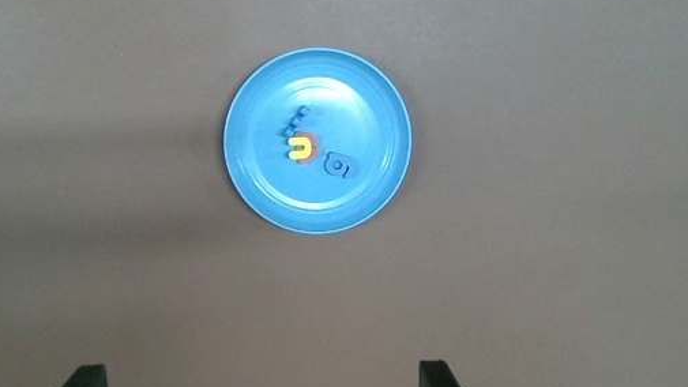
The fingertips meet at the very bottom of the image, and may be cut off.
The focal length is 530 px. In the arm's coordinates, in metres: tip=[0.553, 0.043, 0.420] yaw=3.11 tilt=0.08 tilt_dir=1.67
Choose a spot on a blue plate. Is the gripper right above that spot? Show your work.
Blue plate: pixel (316, 127)
Spot straight below the gripper: (281, 157)
Gap right in the image ≈ 0.038 m
Gap up in the image ≈ 0.033 m
Image right, in the arm's axes = (cos(yaw), sin(yaw)) = (cos(3.11), sin(3.11)) = (-1.000, 0.032)
Image up, in the arm's axes = (-sin(yaw), cos(yaw)) = (-0.032, -1.000)
Move = gap right · image right + gap up · image up = 0.038 · (-1.000, 0.032) + 0.033 · (-0.032, -1.000) = (-0.039, -0.032) m
Goal = tip + move = (0.553, 0.043) + (-0.039, -0.032) = (0.514, 0.011) m
Length of the move = √((-0.039)² + (-0.032)²) = 0.050 m
Lined up (within 0.02 m)? 0.050 ≥ 0.02, so no
